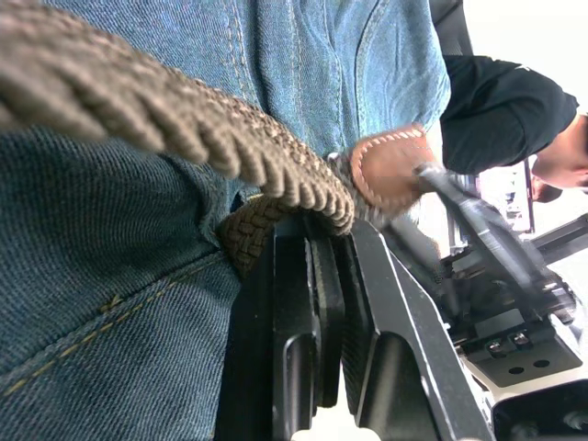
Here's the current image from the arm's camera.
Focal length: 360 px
Q: What distance is the spot at column 401, row 174 from the camera at in mm? Tell me briefly.
A: 130 mm or so.
Q: I'd like the distance from the camera to the spot at column 499, row 388. Report lengths in mm. Tell me briefly.
A: Depth: 141 mm.
Q: How much greater is the camera distance to the spot at column 354, row 70 than to the spot at column 71, row 186 in mm? Tell me briefly.
A: Just about 168 mm.
